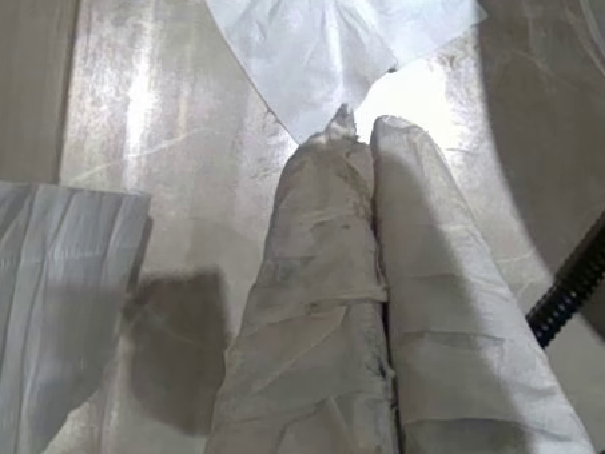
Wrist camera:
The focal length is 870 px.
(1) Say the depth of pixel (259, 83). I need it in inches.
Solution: 24.9 in
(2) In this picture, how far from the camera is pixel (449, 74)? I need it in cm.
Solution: 64.3 cm
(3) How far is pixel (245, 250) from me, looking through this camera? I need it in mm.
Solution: 633 mm
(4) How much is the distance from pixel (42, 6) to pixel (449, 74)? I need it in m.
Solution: 0.296 m
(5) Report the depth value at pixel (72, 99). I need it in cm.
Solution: 63.4 cm
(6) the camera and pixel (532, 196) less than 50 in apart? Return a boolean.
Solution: true
